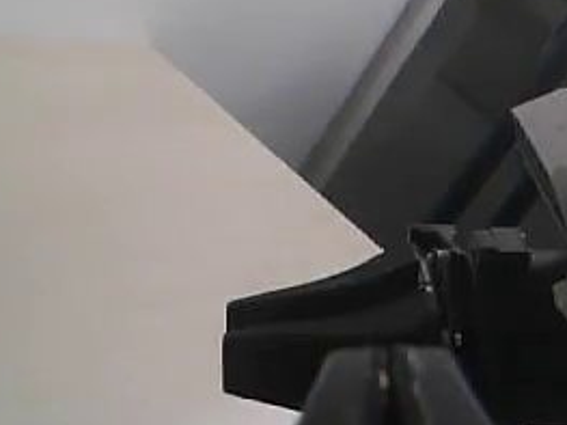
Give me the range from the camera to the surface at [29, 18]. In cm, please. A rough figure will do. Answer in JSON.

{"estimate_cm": 101}

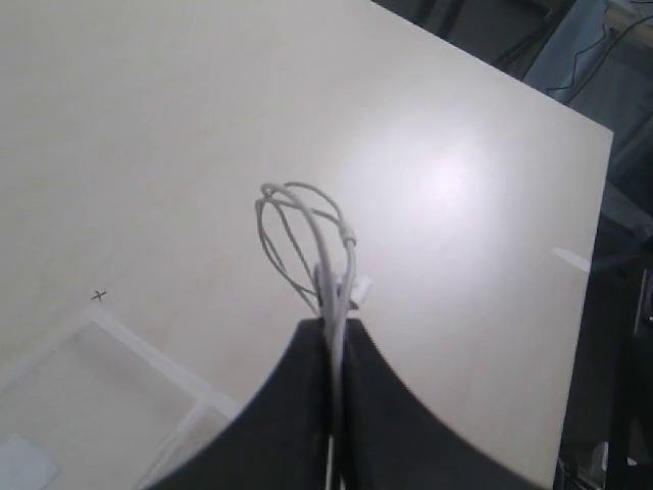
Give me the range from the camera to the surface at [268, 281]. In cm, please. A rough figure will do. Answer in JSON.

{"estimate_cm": 38}

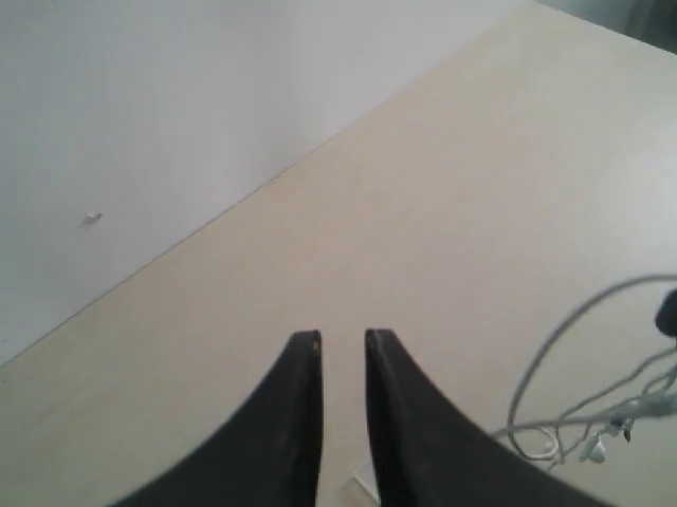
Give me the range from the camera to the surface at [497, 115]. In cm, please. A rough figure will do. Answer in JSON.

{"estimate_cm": 84}

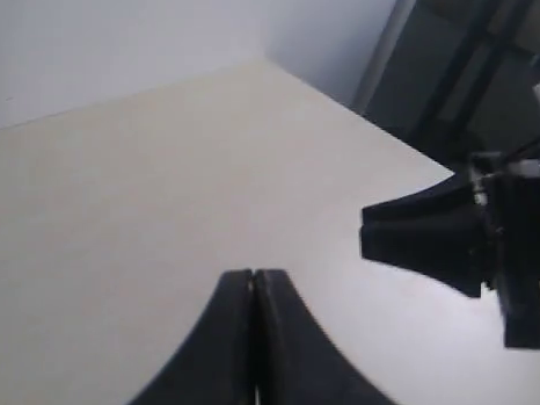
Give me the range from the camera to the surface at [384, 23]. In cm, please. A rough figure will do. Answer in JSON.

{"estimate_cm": 149}

